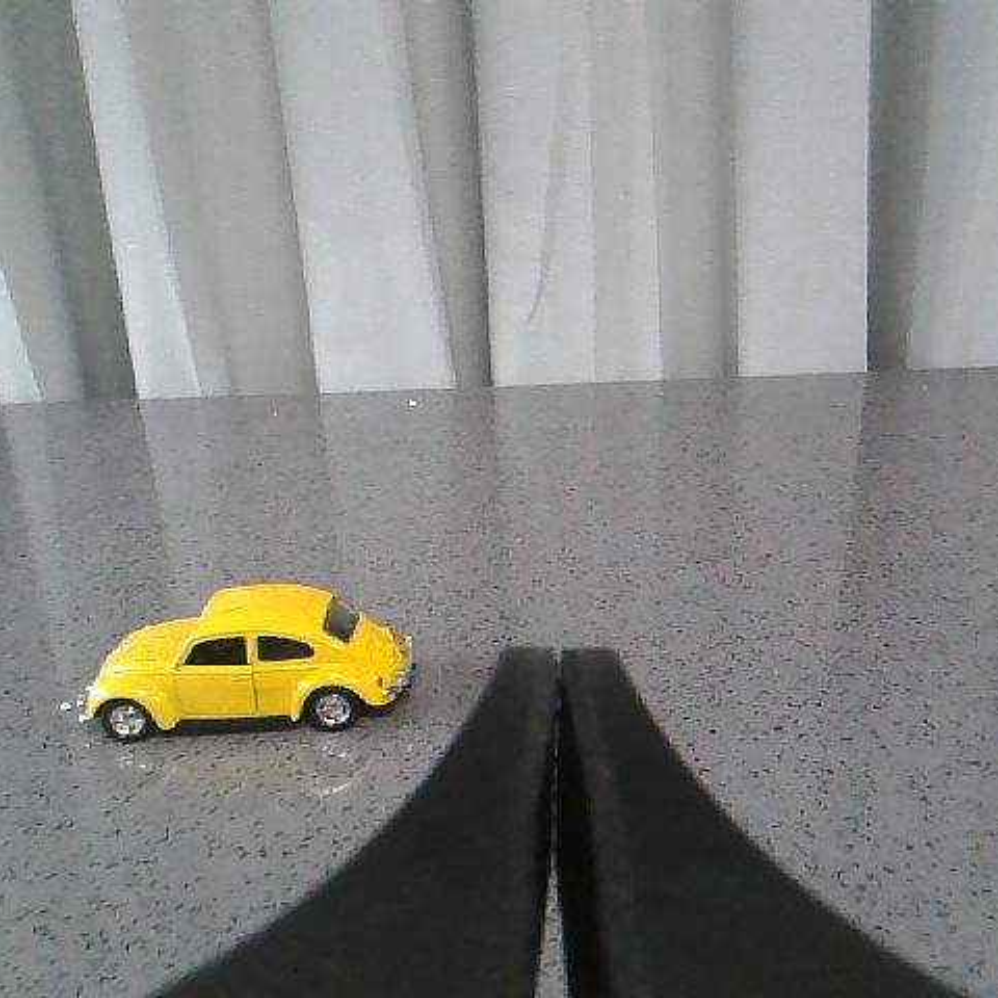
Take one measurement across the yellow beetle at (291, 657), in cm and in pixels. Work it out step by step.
Real size ~ 10.3 cm
Endpoints: (102, 667), (410, 651)
Size in pixels = sqrt((410 - 102)**2 + (667 - 651)**2) = 308 px
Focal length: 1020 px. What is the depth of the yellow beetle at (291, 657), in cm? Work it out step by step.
Depth = focal length * real size / size in pixels = 1020 * 10.3 / 308 = 34.1 cm
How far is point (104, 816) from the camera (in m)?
0.311
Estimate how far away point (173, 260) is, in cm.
72.2
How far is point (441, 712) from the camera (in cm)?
35.9
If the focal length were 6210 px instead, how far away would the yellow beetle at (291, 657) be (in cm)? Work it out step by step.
Depth = focal length * real size / size in pixels = 6210 * 10.3 / 308 = 207.7 cm
